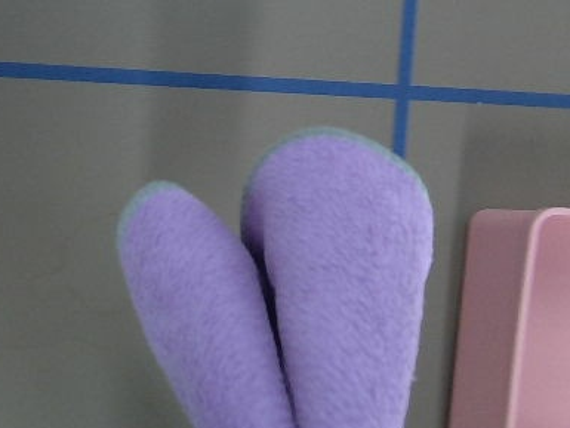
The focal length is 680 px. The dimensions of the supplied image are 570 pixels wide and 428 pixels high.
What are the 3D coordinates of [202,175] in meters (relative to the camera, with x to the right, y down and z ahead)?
(-0.057, -0.026, 0.463)

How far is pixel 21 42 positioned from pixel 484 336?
362 mm

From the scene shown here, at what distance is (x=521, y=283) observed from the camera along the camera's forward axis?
0.43 m

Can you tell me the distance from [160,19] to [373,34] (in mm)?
145

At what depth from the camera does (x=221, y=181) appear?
466 mm

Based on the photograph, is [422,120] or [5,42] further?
[422,120]

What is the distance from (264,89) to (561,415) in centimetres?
32.9

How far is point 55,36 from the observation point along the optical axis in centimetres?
43.6

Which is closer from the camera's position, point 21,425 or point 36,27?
point 36,27

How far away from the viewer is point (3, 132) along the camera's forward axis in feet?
1.43

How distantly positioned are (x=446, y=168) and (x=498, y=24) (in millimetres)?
106

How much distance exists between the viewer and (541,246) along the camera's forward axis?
51.2 cm

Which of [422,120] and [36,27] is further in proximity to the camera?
[422,120]

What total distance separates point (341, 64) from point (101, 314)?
0.779 feet

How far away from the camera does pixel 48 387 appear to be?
0.46m

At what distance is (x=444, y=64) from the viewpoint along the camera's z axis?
484mm

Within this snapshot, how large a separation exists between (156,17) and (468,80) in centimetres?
22.1

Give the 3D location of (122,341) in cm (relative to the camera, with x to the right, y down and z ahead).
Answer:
(-11.2, 8.8, 46.7)

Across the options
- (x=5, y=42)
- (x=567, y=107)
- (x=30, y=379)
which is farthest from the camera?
(x=567, y=107)

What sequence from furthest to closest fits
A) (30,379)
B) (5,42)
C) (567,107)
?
(567,107), (30,379), (5,42)

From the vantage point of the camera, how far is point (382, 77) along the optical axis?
47.7 centimetres

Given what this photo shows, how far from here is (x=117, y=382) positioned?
470mm

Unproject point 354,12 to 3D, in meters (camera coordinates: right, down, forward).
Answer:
(0.047, -0.138, 0.468)
